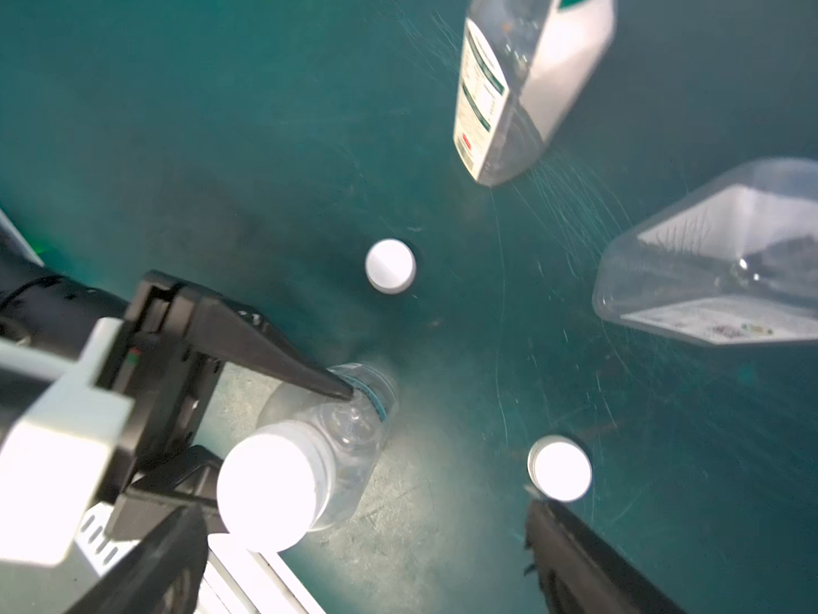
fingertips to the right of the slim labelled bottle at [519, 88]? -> no
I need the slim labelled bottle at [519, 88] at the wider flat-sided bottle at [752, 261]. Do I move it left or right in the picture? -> right
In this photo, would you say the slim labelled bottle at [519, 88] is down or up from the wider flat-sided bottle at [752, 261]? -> up
